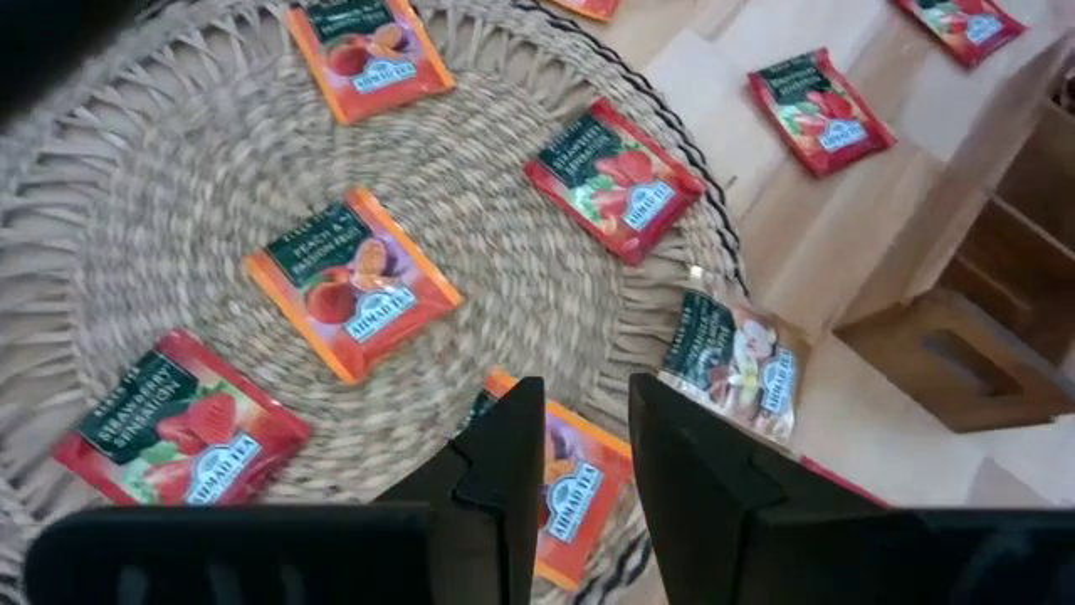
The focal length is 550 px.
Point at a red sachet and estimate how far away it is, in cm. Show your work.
Position in the image: (827, 123)
Opposite edges: (781, 64), (857, 161)
Size in the image = sqrt((857 - 781)^2 + (161 - 64)^2) = 123 px
Physical size: about 7.4 cm
Distance from the camera = focal length * physical size / size in the image = 550 * 7.4 / 123 = 33.1 cm
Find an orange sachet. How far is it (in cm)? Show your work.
Position in the image: (345, 274)
Opposite edges: (298, 328), (406, 235)
Size in the image = sqrt((406 - 298)^2 + (328 - 235)^2) = 143 px
Physical size: about 6.3 cm
Distance from the camera = focal length * physical size / size in the image = 550 * 6.3 / 143 = 24.2 cm
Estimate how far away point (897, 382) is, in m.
0.269
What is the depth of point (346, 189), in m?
0.264
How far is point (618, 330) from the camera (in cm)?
25.9
